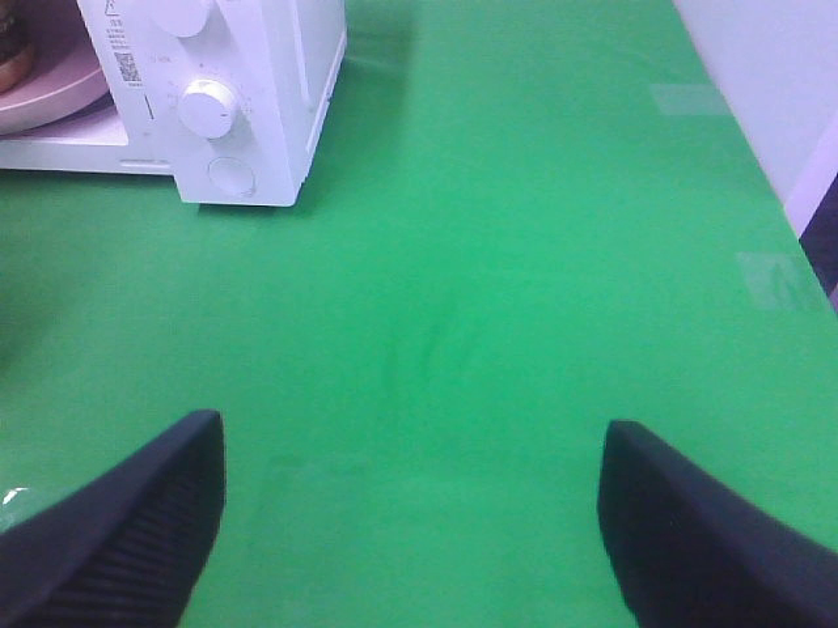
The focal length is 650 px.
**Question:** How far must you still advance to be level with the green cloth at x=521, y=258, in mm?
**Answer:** 377 mm

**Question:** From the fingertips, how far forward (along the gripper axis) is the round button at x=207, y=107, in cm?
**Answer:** 35.5 cm

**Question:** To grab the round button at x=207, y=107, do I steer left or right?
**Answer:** left

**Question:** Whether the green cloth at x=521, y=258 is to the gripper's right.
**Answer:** yes

